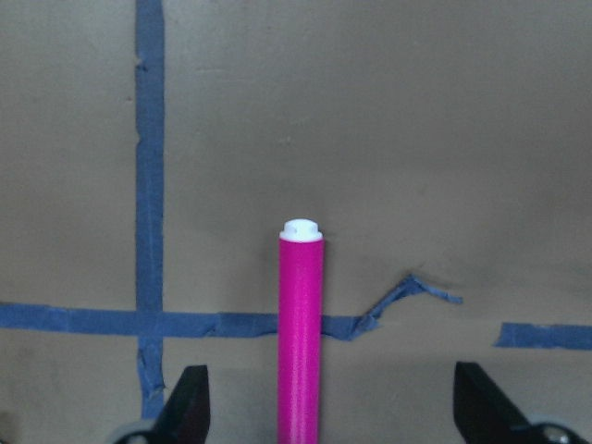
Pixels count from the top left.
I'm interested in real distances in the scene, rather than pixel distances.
[request] What's the as-the-crow-flies distance from the point at (461, 200) to the point at (286, 46)? No need to be exact. Use a full sentence.
[reply] As the crow flies, the point at (461, 200) to the point at (286, 46) is 85mm.
[request] Distance from camera to the point at (402, 274): does it exceed 70mm?
[reply] Yes.
[request] Depth estimate for the point at (498, 216), please. No need to be exact. Use a full sentence.
[reply] The point at (498, 216) has a depth from the camera of 161mm.
[request] Can you measure the point at (498, 216) to the point at (113, 62)? No need to be exact. Use a full sentence.
[reply] The segment joining the point at (498, 216) and the point at (113, 62) has a length of 151mm.
[request] Estimate the camera's range to the point at (572, 83). No need to be exact. Use a full sentence.
[reply] The point at (572, 83) lies at roughly 155mm from the camera.
[request] So how far away from us is the point at (528, 23) in this picture? No need to be exact. Use a full sentence.
[reply] Relative to the camera, the point at (528, 23) sits at a depth of 152mm.
[request] 300mm: is the point at (113, 62) farther than that from the camera?
[reply] No.
